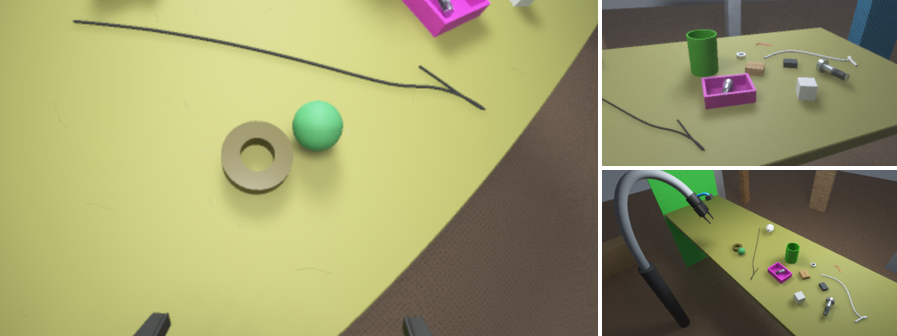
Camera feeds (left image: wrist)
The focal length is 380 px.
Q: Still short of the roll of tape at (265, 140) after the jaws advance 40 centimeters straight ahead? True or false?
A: False
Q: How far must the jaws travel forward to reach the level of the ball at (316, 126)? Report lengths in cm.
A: About 23.1 centimeters along the axis.
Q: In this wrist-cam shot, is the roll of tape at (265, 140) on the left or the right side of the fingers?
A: left
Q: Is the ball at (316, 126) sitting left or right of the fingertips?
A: Right, no doubt.
